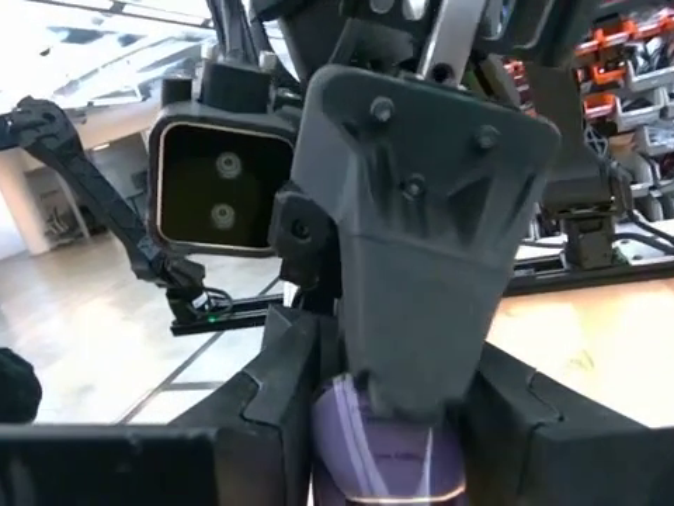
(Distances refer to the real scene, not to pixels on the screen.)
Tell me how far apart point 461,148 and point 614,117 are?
213.6cm

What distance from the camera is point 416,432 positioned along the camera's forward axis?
73 mm

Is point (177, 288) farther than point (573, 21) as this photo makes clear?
Yes

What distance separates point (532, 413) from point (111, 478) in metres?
0.052

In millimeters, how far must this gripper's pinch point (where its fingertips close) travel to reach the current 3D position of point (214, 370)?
2694

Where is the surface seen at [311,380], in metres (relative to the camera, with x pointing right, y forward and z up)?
(-0.005, 0.081, -0.023)

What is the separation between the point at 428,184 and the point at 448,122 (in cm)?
1.0

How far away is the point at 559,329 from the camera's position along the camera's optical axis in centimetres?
47.0

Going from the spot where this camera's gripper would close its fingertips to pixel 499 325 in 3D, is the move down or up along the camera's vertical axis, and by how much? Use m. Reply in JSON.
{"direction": "down", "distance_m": 0.061}

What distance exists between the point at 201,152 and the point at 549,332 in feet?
1.418

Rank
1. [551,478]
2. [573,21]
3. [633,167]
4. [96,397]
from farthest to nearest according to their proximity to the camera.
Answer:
[96,397] > [633,167] > [573,21] > [551,478]

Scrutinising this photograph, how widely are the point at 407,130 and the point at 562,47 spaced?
0.057m

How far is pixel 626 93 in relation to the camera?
1.803 m

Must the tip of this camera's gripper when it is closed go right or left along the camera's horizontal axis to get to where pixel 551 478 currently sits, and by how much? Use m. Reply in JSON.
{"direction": "right", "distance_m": 0.018}

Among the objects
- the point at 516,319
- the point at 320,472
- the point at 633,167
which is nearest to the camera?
the point at 320,472

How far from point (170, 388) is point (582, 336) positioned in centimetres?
246.7

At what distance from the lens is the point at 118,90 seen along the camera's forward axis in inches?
162.42

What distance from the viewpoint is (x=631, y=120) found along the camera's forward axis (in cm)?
181.0

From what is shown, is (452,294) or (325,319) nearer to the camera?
(452,294)

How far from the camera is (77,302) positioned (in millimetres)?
4474

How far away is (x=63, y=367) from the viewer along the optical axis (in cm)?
315.6

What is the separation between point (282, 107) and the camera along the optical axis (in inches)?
5.77

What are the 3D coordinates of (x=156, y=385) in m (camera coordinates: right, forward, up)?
(-1.046, 2.589, -0.768)

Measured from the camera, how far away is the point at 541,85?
1.529ft

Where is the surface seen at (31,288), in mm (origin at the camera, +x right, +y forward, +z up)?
(-3283, 4754, -384)

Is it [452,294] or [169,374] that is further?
[169,374]

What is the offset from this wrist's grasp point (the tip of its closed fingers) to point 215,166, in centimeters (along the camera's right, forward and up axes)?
(-4.7, 3.7, 4.7)
